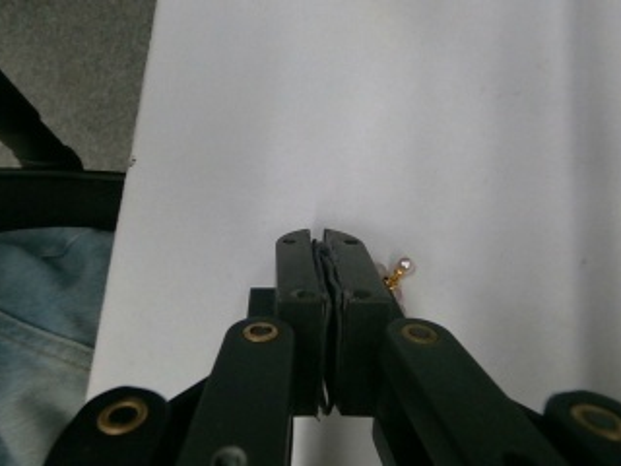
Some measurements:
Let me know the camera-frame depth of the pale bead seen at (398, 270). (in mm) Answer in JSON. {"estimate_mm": 108}
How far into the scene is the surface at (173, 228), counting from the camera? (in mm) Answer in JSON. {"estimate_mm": 115}
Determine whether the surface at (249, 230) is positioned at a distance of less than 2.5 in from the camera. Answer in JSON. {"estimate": false}
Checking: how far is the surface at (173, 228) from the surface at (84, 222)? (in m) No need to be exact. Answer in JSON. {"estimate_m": 0.23}
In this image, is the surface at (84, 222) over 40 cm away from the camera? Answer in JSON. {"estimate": false}
